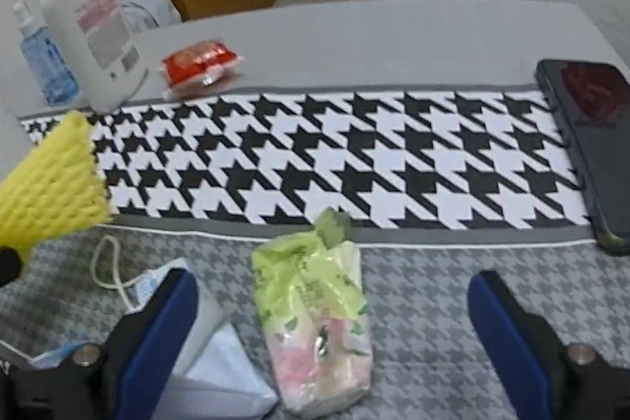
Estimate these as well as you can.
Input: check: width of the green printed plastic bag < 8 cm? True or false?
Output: True
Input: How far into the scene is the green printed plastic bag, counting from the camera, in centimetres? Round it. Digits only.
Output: 14
